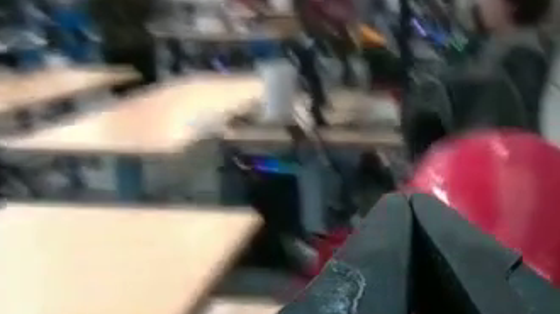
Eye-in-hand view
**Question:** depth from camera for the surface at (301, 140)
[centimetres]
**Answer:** 239.2 cm

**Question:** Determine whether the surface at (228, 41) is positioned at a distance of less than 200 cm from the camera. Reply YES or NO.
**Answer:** NO

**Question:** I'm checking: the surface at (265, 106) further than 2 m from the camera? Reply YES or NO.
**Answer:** YES

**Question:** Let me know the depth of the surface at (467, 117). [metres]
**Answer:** 0.508 m

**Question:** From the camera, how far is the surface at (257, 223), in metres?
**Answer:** 1.454 m

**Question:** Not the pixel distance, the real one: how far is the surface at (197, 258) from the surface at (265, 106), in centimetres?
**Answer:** 149.4 cm

